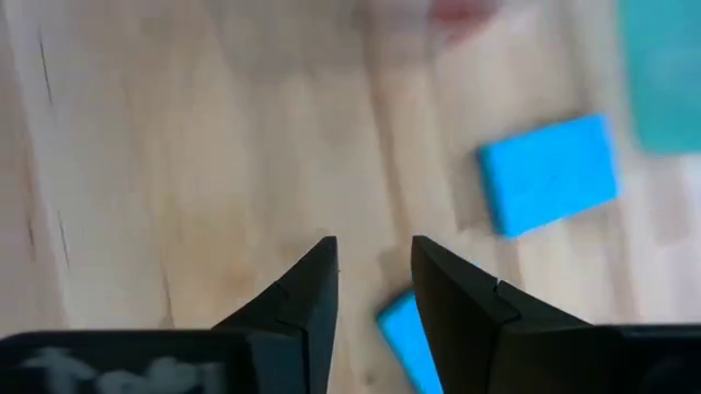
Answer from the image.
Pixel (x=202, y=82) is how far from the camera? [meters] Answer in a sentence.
Pixel (x=202, y=82) is at a depth of 0.195 m.
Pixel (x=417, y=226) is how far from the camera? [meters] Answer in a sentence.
Pixel (x=417, y=226) is at a depth of 0.227 m.
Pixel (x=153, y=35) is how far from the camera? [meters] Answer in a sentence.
Pixel (x=153, y=35) is at a depth of 0.189 m.
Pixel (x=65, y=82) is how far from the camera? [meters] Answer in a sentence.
Pixel (x=65, y=82) is at a depth of 0.177 m.
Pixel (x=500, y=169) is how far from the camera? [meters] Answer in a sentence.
Pixel (x=500, y=169) is at a depth of 0.228 m.
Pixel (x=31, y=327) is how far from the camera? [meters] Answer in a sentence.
Pixel (x=31, y=327) is at a depth of 0.169 m.
